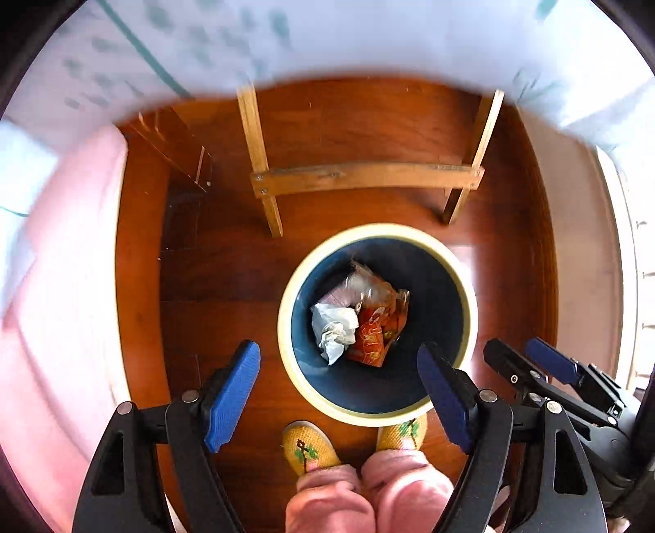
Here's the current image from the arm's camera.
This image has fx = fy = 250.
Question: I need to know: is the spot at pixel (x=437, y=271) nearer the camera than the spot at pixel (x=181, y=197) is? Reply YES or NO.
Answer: YES

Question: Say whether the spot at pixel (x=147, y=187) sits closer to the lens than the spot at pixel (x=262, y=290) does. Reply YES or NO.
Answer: YES

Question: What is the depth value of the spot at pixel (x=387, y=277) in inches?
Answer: 18.0in

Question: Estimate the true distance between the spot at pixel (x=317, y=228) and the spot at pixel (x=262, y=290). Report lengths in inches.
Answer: 6.8in

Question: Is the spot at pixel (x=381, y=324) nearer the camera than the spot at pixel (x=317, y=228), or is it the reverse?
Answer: the spot at pixel (x=381, y=324)

